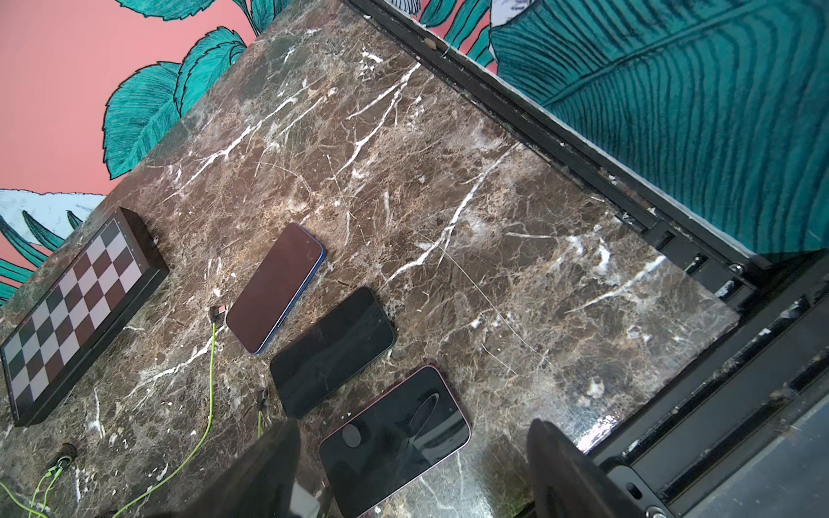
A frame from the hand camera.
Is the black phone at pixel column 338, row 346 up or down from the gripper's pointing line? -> In the tool frame, pointing straight at the black phone at pixel column 338, row 346 requires the gripper to move down.
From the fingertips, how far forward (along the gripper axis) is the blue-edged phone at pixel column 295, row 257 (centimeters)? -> The blue-edged phone at pixel column 295, row 257 is 25.6 cm ahead.
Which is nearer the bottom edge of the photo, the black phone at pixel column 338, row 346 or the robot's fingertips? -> The robot's fingertips are closer to the bottom edge than the black phone at pixel column 338, row 346.
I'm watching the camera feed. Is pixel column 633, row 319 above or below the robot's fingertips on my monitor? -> In the photo, pixel column 633, row 319 is above the robot's fingertips.
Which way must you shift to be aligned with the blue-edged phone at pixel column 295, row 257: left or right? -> Looks like left.
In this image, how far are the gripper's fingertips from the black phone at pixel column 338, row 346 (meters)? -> About 0.232 m from the black phone at pixel column 338, row 346.
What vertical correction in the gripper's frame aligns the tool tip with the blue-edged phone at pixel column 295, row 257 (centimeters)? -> The up/down offset of the blue-edged phone at pixel column 295, row 257 from the tool axis, in gripper coordinates, is 6.1 cm down.
